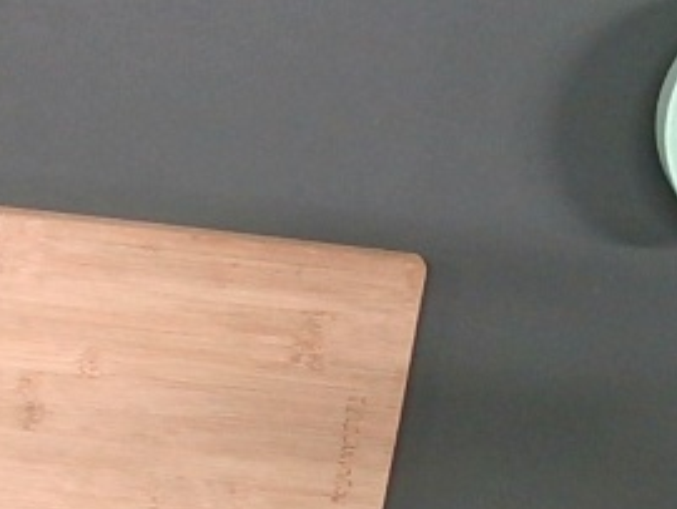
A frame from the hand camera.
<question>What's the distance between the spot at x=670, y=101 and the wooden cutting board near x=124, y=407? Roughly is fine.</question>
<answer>33 cm.</answer>
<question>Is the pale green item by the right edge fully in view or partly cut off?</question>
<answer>Partly cut off</answer>
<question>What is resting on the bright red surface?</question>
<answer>The surface is dark grey, not red</answer>
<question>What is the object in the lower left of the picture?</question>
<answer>A wooden board</answer>
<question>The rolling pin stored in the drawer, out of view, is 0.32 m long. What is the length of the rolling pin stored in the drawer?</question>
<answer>The rolling pin is 0.32 m long.</answer>
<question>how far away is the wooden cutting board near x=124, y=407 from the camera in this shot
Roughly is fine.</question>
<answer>55 cm.</answer>
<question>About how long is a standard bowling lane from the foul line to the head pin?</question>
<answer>It is about 18.3 metres, or 60 feet, long.</answer>
